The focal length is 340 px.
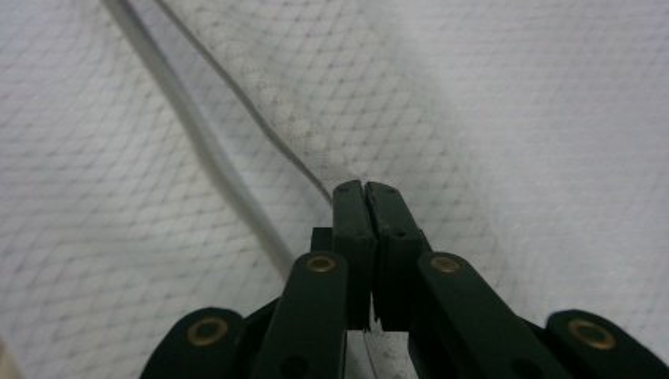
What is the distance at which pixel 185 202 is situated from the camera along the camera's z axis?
119 millimetres

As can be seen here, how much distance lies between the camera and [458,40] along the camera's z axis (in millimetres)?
148

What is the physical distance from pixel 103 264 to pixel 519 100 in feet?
0.551

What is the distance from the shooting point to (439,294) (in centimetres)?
6.3

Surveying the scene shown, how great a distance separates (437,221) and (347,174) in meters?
0.038

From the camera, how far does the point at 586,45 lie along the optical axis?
154 mm

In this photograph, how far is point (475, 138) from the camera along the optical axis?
0.469 feet

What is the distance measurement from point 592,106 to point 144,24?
192mm

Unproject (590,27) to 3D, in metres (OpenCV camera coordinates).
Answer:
(0.117, -0.074, 0.155)

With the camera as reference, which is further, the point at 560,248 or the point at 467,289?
the point at 560,248

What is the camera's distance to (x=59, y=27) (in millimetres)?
132

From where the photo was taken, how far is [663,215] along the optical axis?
14.6 centimetres

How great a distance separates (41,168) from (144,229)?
5.1 centimetres

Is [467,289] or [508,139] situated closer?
[467,289]

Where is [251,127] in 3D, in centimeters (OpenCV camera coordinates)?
(-3.3, -2.5, 14.0)

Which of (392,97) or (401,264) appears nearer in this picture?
(401,264)

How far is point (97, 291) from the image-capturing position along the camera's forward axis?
100mm

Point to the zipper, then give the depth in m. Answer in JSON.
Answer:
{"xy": [264, 130], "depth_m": 0.132}
